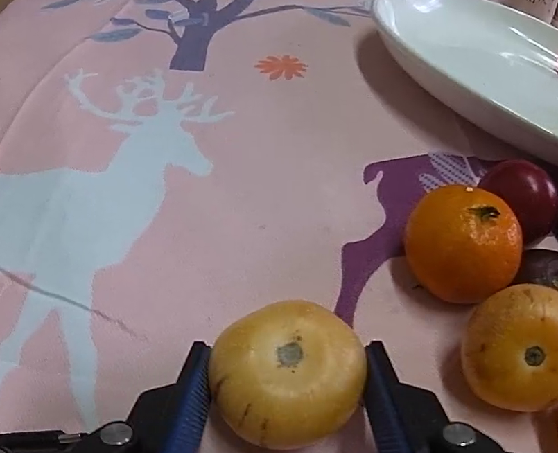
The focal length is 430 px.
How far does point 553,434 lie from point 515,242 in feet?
0.235

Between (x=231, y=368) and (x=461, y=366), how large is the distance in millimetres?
84

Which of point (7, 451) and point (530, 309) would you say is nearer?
point (7, 451)

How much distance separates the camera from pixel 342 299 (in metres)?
0.152

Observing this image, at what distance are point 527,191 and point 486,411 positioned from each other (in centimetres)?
8.9

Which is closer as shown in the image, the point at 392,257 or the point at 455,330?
the point at 455,330

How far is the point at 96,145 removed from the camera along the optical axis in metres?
0.196

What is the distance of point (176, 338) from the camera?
0.135 m

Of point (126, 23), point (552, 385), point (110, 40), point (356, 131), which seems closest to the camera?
point (552, 385)

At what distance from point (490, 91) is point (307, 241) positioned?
0.190m

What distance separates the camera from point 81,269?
149mm

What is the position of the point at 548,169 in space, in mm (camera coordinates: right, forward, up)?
(158, 213, 36)

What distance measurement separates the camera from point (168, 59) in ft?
0.874

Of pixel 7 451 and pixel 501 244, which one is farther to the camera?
pixel 501 244

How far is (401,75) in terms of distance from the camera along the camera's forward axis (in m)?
0.268

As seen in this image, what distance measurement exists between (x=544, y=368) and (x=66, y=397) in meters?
0.149

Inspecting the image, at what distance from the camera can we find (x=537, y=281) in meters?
0.138

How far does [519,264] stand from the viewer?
14.5 centimetres

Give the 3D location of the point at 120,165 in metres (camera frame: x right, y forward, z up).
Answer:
(-0.074, 0.189, 0.029)

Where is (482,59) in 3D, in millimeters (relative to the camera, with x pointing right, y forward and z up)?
(163, 298, 137)

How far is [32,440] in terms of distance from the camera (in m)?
0.099

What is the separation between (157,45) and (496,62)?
10.46 inches

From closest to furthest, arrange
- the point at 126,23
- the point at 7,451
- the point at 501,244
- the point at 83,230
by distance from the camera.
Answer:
the point at 7,451, the point at 501,244, the point at 83,230, the point at 126,23
